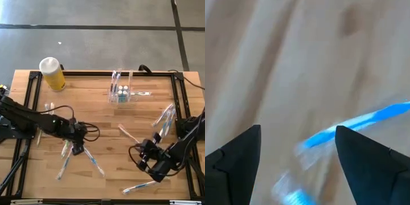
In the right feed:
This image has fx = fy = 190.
Looking through the camera, the teal toothbrush at (371, 116) is about 20.3 cm away.
Aligning the TCP with the teal toothbrush at (371, 116) requires a shift to the right.
